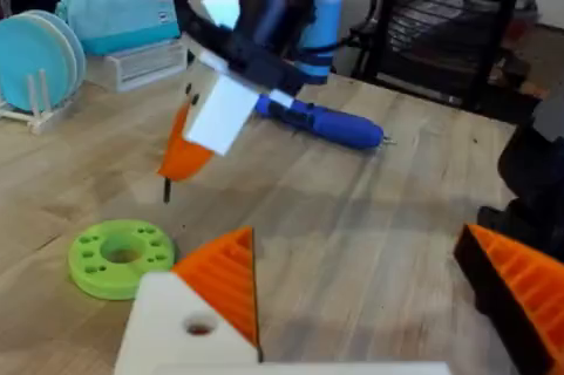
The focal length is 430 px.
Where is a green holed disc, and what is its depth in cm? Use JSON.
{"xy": [122, 250], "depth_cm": 40.4}
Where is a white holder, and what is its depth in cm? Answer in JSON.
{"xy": [46, 116], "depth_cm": 56.7}
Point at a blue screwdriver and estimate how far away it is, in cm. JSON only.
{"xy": [346, 129], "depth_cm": 64.7}
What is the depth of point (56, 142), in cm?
54.9
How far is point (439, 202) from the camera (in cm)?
57.3
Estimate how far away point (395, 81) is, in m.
1.730
